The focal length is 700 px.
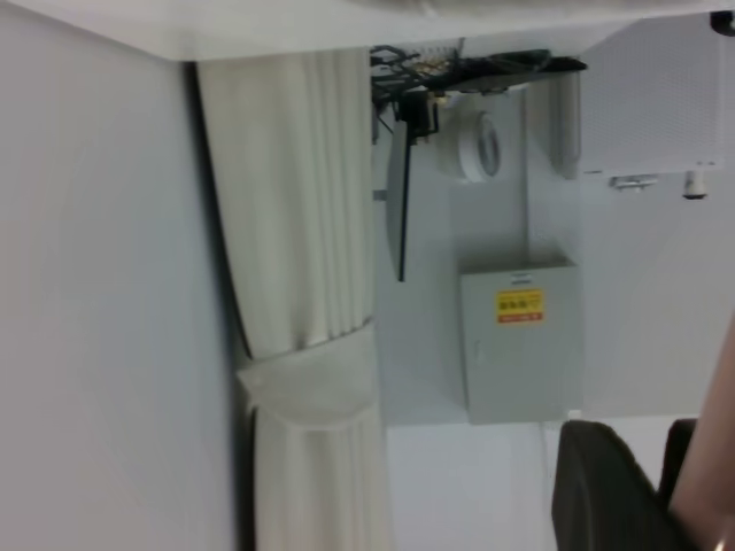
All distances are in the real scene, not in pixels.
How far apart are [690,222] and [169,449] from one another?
2.85 meters

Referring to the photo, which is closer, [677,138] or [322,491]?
[322,491]

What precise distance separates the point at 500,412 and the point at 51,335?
9.546 feet

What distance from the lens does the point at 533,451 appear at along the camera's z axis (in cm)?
323.0

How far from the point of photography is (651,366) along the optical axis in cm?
310.6

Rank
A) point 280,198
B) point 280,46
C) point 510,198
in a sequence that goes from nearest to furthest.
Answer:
point 280,46
point 280,198
point 510,198

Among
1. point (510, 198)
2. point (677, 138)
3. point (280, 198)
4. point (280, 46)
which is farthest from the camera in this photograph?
point (510, 198)

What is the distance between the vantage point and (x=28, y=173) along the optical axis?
0.41 metres

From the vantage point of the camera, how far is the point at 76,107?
18.72 inches

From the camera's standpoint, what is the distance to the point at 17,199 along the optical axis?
1.320 feet

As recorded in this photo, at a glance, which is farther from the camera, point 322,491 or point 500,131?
point 500,131

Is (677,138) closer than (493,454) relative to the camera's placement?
Yes

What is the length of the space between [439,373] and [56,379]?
9.345ft

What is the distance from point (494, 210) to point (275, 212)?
7.958 feet

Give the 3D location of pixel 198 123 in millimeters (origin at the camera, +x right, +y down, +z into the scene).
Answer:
(-172, -166, 736)

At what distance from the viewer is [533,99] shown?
9.684 ft

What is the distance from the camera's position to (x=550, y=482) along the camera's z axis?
3.25m

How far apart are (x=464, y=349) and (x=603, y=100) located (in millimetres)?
1199

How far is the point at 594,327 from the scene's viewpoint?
3.10 meters

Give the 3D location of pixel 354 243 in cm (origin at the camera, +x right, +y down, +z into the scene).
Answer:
(-0.9, -4.4, 80.6)

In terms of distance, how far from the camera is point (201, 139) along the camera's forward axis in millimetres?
747

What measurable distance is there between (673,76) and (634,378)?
4.242 ft

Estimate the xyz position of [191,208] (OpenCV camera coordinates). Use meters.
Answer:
(-0.171, -0.074, 0.704)
